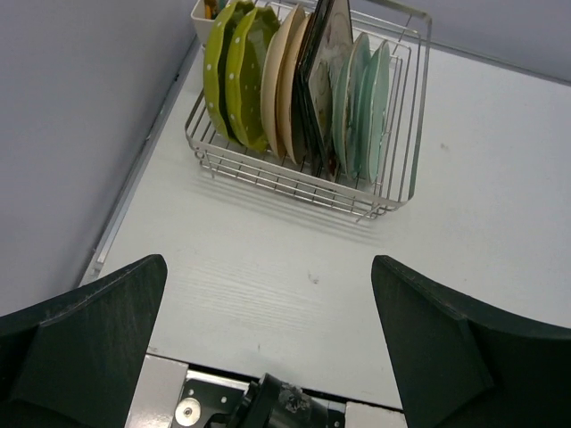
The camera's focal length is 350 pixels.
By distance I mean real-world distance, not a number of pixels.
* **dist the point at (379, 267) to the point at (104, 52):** 43.8cm.
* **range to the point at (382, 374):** 45.3cm.
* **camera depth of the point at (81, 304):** 8.8cm.
